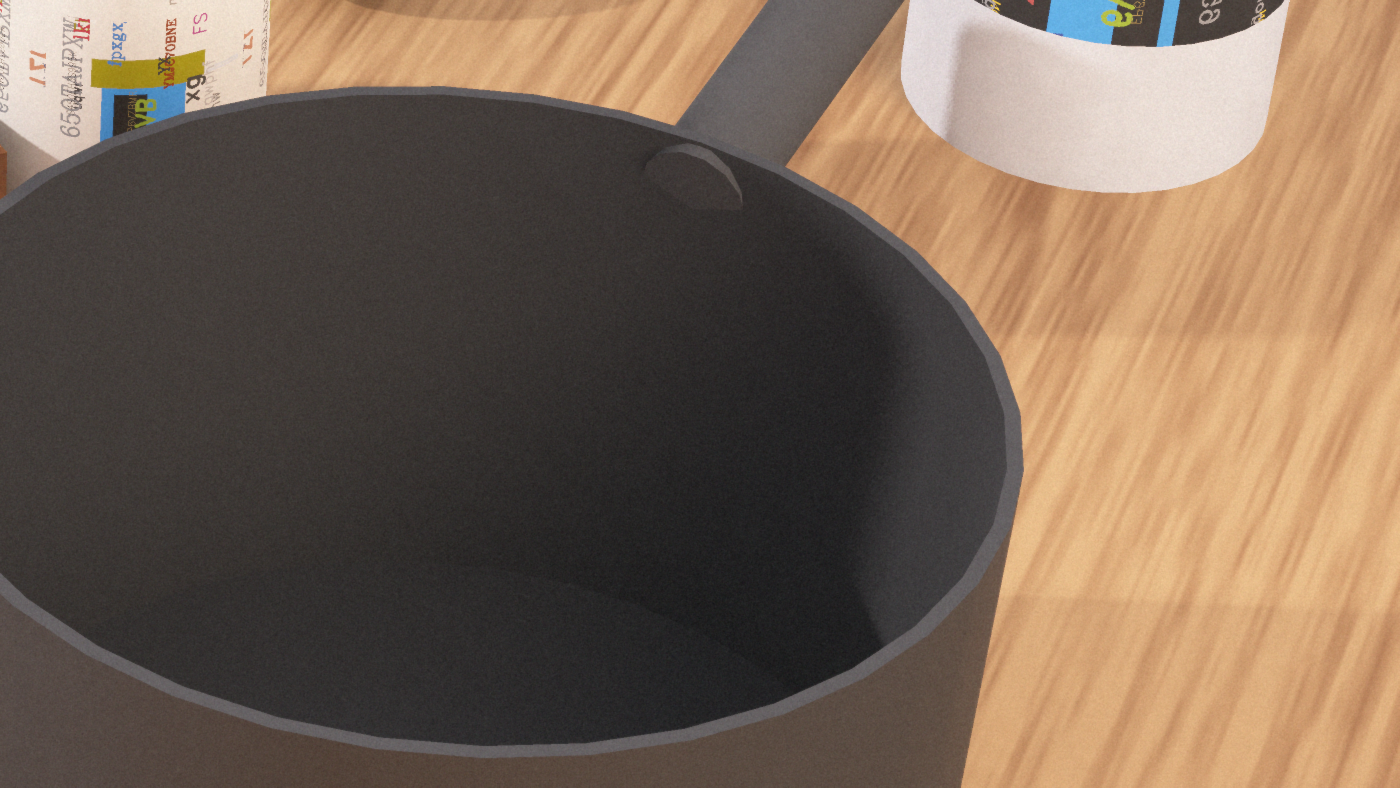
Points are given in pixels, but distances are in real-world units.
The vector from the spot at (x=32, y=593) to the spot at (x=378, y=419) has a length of 7.9 cm.
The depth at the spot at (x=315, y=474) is 103.9 cm.
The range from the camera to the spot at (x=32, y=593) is 100.7 cm.
